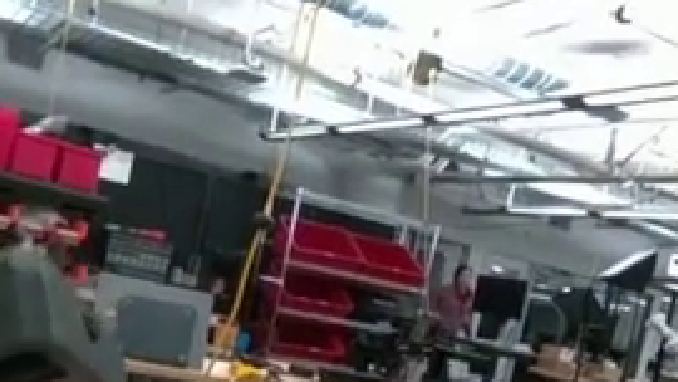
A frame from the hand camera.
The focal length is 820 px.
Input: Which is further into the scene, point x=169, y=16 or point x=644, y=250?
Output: Point x=644, y=250
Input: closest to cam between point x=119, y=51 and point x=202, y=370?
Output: Point x=202, y=370
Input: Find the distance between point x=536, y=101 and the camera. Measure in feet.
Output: ~17.2 feet
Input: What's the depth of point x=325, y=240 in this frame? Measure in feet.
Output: ~15.0 feet
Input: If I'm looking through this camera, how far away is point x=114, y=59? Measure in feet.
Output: ~16.5 feet
